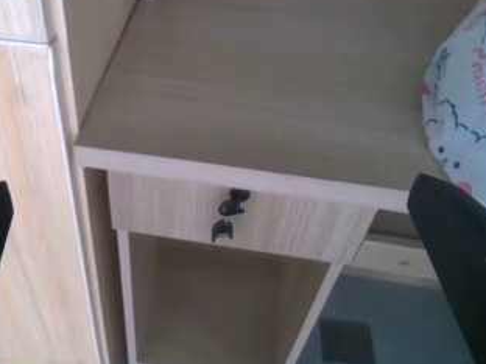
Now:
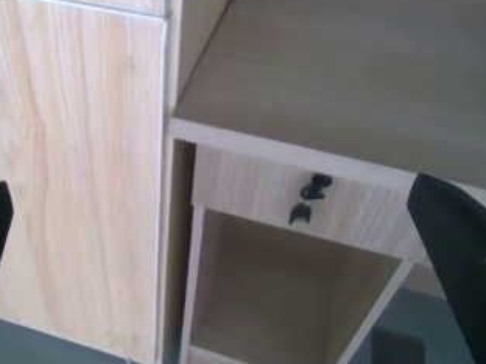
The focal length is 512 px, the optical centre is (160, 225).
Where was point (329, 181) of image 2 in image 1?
[247, 195]
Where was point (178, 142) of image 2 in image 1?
[87, 170]
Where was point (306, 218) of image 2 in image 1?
[228, 234]
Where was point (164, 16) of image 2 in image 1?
[47, 42]
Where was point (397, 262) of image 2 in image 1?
[327, 265]
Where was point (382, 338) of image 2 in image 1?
[330, 328]
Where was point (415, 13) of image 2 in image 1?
[319, 9]
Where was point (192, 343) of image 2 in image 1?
[140, 361]
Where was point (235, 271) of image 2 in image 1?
[178, 280]
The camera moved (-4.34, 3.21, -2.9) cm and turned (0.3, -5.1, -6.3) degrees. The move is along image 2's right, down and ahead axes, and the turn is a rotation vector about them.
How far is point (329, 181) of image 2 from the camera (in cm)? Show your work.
In image 1: (247, 195)
Lens distortion: small
With the camera's turn undone = (247, 195) rotated by (-0.3, 5.1, 6.3) degrees = (297, 210)
Parallax in x = 297 − 329 = -32 px
Pixels from centre = 297 − 160 = 137 px
Depth = (focal length × move right − pixels from centre × move ahead) ÷ parallax = (512 × (-4.34) − 137 × (-2.9)) ÷ (-32) = (-2222.08 − (-397.3)) ÷ (-32) = -1824.78 ÷ (-32) = 57.0 cm
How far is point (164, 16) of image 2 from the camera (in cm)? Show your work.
In image 1: (47, 42)
Lens distortion: small
With the camera's turn undone = (47, 42) rotated by (-0.3, 5.1, 6.3) degrees = (114, 39)
Parallax in x = 114 − 164 = -50 px
Pixels from centre = 114 − 160 = -46 px
Depth = (focal length × move right − pixels from centre × move ahead) ÷ parallax = (512 × (-4.34) − (-46) × (-2.9)) ÷ (-50) = (-2222.08 − 133.4) ÷ (-50) = -2355.48 ÷ (-50) = 47.1 cm
